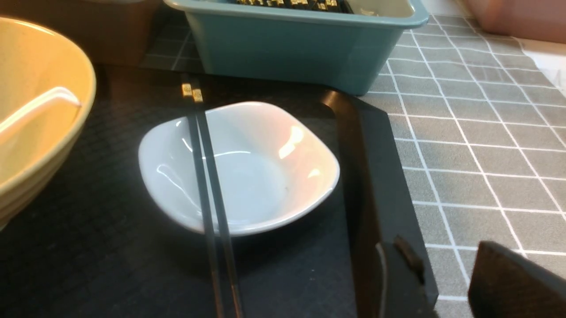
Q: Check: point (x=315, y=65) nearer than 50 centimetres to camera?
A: Yes.
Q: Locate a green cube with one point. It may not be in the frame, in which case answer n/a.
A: n/a
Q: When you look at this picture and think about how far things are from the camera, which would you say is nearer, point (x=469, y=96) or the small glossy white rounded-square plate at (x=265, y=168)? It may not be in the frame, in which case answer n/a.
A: The small glossy white rounded-square plate at (x=265, y=168).
